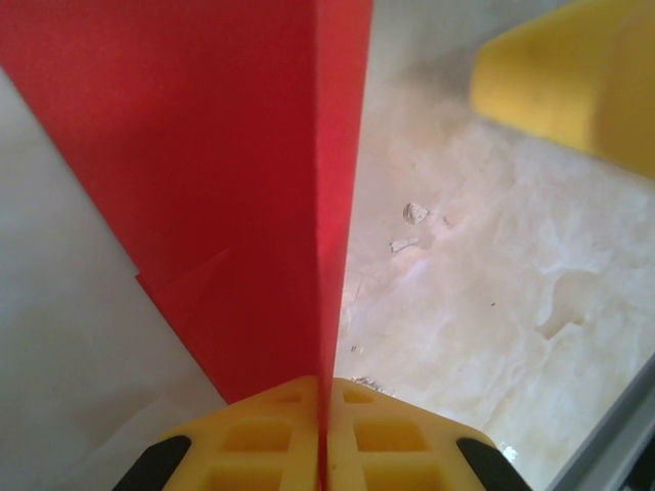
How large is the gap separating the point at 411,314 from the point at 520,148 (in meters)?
0.075

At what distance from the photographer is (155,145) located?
0.082 meters

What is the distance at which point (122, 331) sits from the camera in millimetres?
84

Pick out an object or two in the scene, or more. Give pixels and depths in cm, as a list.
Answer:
- paper (225, 184): 9.0 cm

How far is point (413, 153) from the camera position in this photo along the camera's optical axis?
0.391ft

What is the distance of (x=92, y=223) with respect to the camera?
0.079m

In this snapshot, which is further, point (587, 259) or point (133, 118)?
point (587, 259)

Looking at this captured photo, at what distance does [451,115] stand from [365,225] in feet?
0.155

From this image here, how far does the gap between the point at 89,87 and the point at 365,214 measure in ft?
0.231

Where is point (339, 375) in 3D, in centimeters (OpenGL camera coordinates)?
(0.5, -3.6, -11.3)

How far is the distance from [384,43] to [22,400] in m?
0.118

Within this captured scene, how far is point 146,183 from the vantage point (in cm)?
8.2

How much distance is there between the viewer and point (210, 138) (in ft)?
0.288

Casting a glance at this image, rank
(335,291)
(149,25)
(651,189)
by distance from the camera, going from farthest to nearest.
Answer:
1. (651,189)
2. (335,291)
3. (149,25)

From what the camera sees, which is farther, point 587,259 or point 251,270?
point 587,259

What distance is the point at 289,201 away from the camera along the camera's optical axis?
0.099 meters

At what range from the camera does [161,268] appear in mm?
85

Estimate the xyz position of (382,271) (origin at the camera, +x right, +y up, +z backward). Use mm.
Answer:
(18, -7, -117)
